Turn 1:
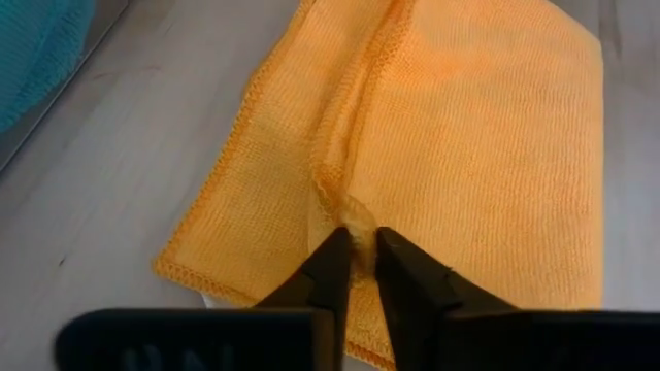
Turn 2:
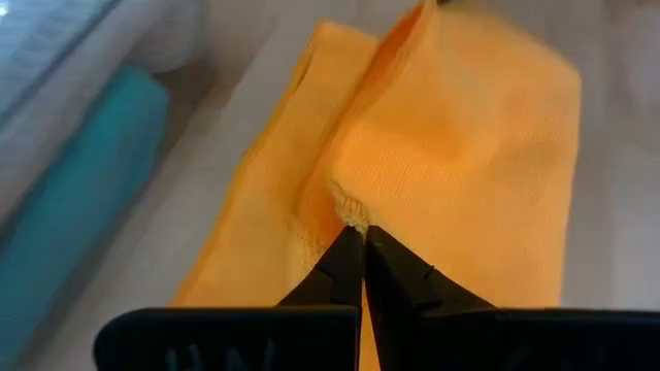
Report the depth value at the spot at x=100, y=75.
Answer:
around 5.0 inches
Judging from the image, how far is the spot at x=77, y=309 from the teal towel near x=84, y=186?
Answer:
around 2.2 inches
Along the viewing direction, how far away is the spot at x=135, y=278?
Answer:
around 5.9 inches
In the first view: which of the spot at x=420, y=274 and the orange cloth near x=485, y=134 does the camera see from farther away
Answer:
the orange cloth near x=485, y=134
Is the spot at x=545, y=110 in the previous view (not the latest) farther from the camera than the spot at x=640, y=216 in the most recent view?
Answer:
no
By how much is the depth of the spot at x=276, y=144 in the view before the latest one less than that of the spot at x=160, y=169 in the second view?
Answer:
1.8 inches
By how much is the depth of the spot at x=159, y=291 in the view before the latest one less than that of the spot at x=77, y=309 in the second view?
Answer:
1.1 inches
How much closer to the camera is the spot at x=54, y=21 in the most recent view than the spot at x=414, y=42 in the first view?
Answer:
1.5 inches
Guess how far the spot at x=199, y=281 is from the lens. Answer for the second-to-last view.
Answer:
around 4.5 inches
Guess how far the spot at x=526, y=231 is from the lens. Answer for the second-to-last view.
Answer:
around 5.3 inches
